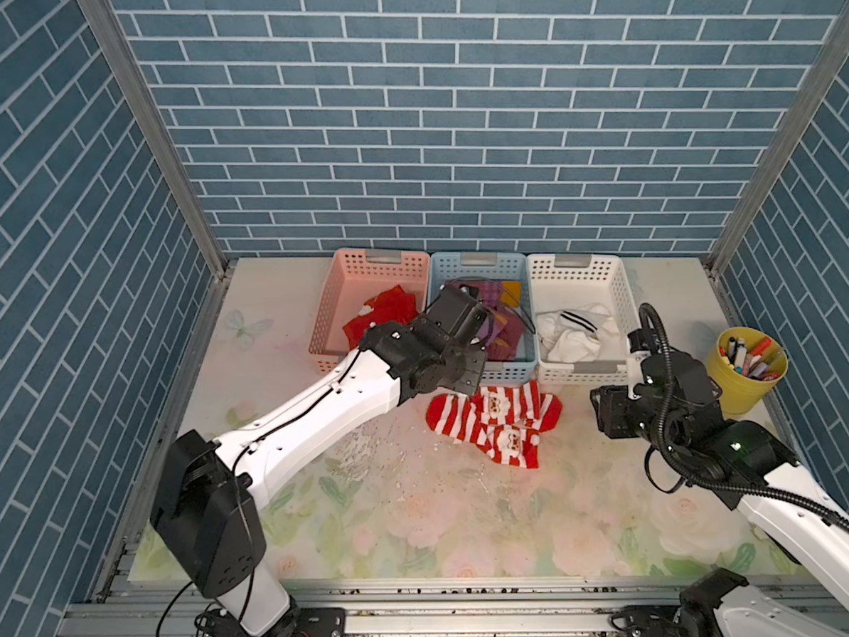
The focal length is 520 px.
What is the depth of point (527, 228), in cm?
119.0
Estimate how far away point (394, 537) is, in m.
0.847
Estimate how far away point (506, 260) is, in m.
1.143
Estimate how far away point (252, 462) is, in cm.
45.1
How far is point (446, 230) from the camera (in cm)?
120.2
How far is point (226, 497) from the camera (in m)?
0.423
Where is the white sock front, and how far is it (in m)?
(592, 318), 1.073 m
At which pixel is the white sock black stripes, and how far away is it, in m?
(577, 339), 1.005 m
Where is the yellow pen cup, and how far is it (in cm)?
(748, 363), 92.4 cm
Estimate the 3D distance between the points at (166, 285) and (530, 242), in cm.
78.9
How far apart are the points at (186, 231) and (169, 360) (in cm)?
28.2
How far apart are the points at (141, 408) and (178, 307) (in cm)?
23.0
